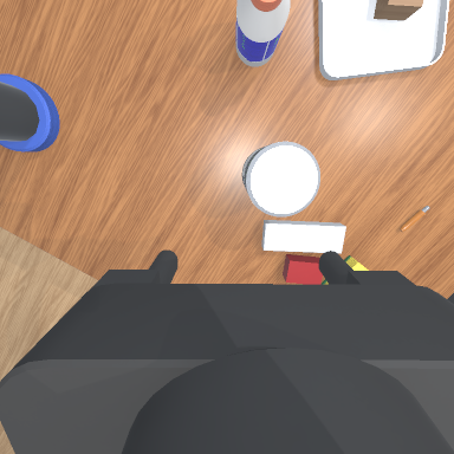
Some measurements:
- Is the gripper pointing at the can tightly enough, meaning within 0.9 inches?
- no
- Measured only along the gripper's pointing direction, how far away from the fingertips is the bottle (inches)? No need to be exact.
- 6 inches
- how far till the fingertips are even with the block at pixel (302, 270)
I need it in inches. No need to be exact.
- 7 inches
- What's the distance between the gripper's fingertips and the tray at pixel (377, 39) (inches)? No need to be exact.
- 13 inches
